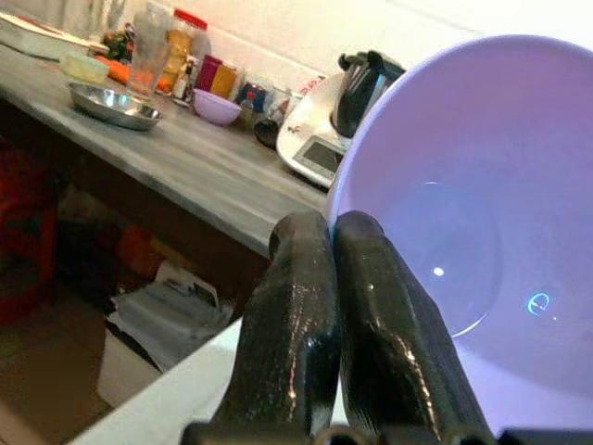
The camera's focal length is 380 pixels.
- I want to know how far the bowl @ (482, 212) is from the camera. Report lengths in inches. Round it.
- That's 6in.
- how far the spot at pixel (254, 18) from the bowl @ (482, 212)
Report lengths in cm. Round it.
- 119cm
